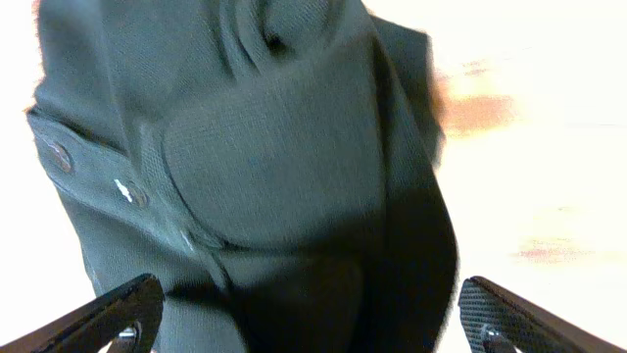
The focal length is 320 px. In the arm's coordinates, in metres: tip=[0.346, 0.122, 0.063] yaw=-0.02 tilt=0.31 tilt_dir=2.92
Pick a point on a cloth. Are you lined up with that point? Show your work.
Cloth: pixel (208, 201)
Spot straight below the gripper: (329, 249)
Error right in the picture ≈ -0.044 m
Error up in the picture ≈ 0.016 m
Picture right, in the arm's axes = (cos(yaw), sin(yaw)) = (cos(-0.02), sin(-0.02)) = (1.000, -0.020)
Picture up, in the arm's axes = (-sin(yaw), cos(yaw)) = (0.020, 1.000)
Move = error right × picture right + error up × picture up = -0.044 × (1.000, -0.020) + 0.016 × (0.020, 1.000) = (-0.044, 0.017) m
New position = tip + move = (0.346, 0.122) + (-0.044, 0.017) = (0.302, 0.139) m
Length of the move = √((-0.044)² + 0.017²) = 0.047 m
Lined up (within 0.02 m)? 0.047 ≥ 0.02, so no
